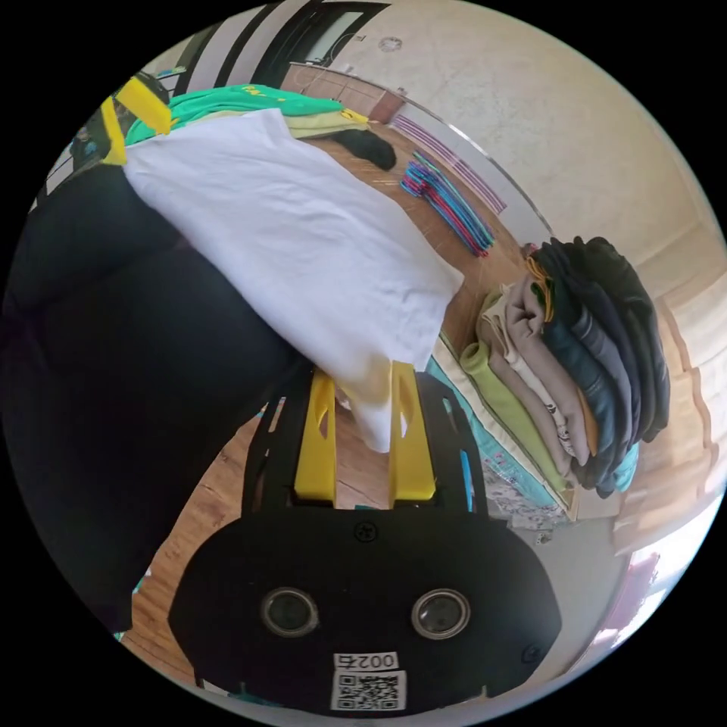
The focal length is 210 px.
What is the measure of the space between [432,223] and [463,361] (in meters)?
0.445

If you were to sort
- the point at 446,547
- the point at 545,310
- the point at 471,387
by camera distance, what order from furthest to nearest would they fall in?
the point at 471,387
the point at 545,310
the point at 446,547

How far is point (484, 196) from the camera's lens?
1.428 metres

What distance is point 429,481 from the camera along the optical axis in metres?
0.063

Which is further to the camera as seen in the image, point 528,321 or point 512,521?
point 512,521

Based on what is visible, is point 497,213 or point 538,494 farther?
point 497,213

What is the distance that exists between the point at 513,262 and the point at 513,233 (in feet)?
3.440

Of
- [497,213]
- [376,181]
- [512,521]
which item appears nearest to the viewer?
[376,181]

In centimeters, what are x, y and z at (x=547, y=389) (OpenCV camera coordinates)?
(32.4, 3.6, 29.4)

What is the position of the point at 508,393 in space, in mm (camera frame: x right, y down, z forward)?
(261, 44, 336)

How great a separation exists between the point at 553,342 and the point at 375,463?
818 mm

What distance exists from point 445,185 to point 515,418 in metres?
0.682

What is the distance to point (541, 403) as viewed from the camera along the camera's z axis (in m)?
0.318

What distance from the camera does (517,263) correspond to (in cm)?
110.0

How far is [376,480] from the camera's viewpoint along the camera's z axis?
0.844 m

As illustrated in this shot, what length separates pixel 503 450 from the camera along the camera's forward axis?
0.417m

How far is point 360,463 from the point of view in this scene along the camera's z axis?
2.737 feet

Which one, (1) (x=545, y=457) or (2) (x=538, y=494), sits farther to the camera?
(2) (x=538, y=494)

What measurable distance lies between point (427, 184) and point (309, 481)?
0.819m

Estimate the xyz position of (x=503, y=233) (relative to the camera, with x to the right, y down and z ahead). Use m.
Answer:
(1.113, -1.085, 1.289)

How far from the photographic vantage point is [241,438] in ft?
2.147

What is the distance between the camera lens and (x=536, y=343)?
256 mm

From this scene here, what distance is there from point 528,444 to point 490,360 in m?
0.278
